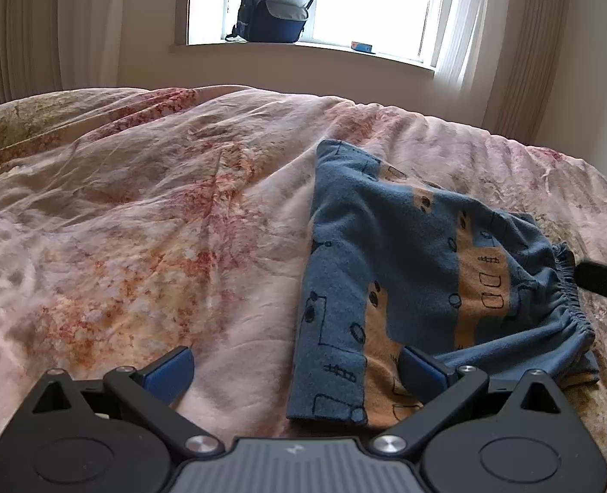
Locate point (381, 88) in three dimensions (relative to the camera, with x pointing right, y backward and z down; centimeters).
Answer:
(39.1, -144.6, -79.8)

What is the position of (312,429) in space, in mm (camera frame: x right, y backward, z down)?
(4, -119, 76)

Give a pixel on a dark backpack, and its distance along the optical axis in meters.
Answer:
(275, 9), 1.259 meters

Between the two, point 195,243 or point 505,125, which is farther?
point 505,125

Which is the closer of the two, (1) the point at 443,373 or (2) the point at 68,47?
(1) the point at 443,373

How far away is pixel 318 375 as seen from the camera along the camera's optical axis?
0.401 ft

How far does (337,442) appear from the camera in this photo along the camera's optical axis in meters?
0.058

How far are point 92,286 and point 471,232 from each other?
24.8 centimetres

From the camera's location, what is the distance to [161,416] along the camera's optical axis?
64 millimetres

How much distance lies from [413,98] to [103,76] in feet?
5.185

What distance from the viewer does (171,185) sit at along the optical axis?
25.1 centimetres

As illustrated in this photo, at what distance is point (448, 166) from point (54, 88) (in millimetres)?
1993

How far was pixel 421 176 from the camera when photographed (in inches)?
11.89

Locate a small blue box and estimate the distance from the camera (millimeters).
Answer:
[362, 47], 1539 millimeters

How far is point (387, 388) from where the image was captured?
0.127 m

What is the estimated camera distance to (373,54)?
1.383 meters

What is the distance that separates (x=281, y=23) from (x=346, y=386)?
169.7 cm

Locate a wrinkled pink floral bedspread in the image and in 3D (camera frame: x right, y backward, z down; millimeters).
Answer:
[119,233], at (-130, -203, -11)

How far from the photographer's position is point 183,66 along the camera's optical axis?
4.434 feet

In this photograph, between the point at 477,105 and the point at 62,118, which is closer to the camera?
the point at 62,118
